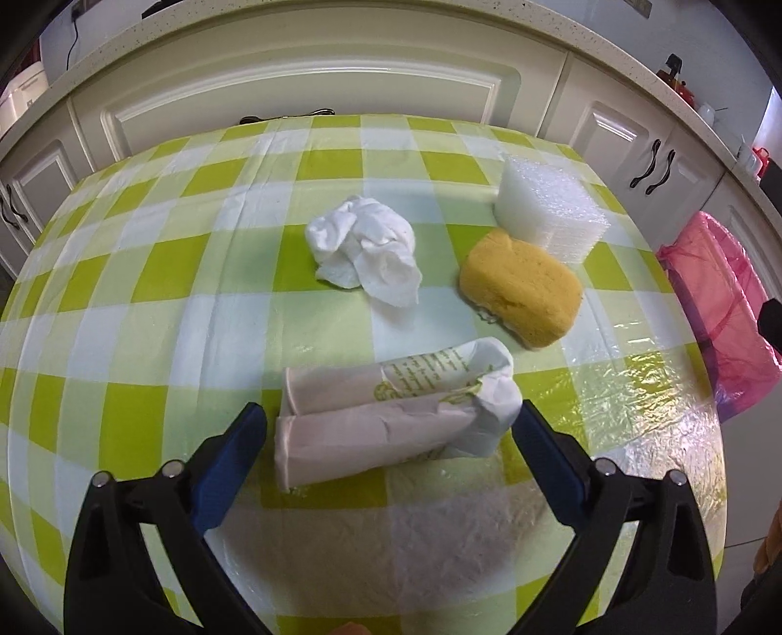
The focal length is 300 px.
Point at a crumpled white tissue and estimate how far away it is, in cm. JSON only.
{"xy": [364, 251], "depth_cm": 14.1}
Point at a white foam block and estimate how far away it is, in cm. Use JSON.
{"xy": [549, 208], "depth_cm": 15.2}
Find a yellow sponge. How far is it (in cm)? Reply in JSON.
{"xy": [520, 288], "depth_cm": 14.2}
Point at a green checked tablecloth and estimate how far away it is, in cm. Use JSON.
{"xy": [146, 273], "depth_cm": 16.4}
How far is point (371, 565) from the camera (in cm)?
9.9
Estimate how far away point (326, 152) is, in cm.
24.8
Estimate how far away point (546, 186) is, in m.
0.164
